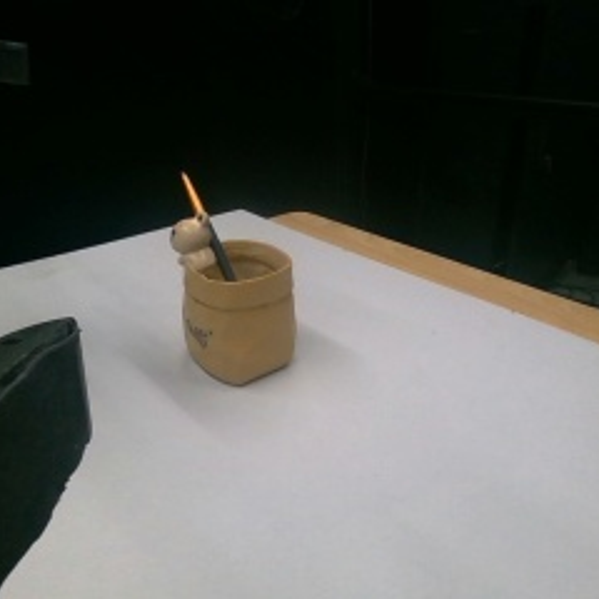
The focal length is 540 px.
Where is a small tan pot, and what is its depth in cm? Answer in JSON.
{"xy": [238, 313], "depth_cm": 34.2}
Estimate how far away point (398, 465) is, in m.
0.298
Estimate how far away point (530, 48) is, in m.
1.390
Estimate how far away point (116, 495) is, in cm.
27.9
